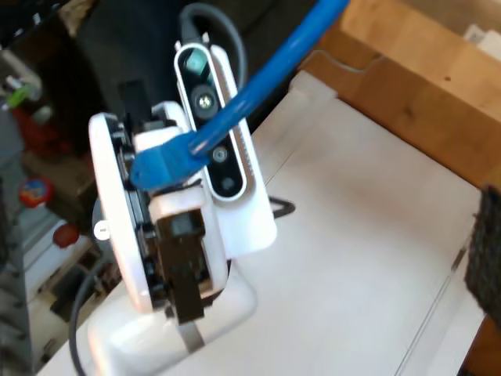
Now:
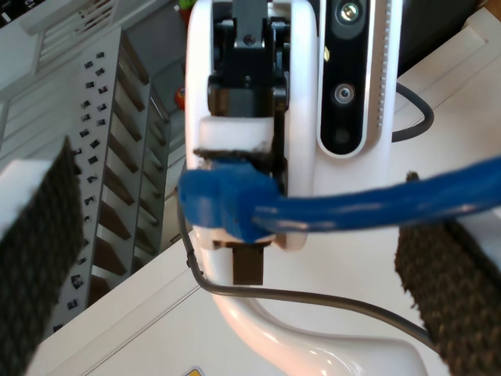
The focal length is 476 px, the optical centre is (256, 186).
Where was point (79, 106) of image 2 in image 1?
out of view
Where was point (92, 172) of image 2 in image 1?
out of view
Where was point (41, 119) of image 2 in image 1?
out of view
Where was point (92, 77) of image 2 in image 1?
out of view
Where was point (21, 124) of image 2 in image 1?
out of view
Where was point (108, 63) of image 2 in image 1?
out of view
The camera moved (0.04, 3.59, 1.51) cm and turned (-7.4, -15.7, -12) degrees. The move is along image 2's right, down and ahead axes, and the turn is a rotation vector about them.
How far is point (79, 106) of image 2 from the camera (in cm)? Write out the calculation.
In image 1: out of view, so can't triangulate
Estimated depth ≈ 337.6 cm
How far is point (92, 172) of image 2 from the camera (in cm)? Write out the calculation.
In image 1: out of view, so can't triangulate
Estimated depth ≈ 337.0 cm
